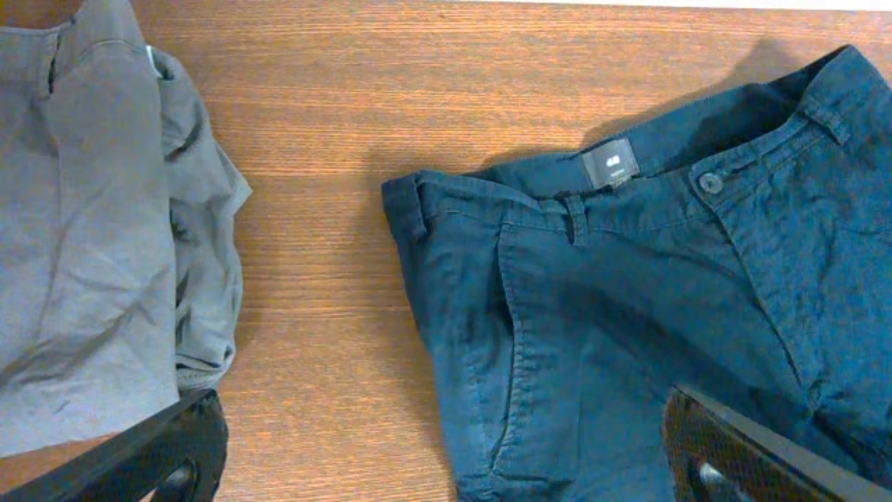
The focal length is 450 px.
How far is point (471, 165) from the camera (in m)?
0.35
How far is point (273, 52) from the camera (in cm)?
34.7
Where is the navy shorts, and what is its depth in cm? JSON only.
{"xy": [694, 274], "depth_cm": 33.9}
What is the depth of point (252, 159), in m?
0.33
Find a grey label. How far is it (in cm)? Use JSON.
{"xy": [611, 165], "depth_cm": 34.5}
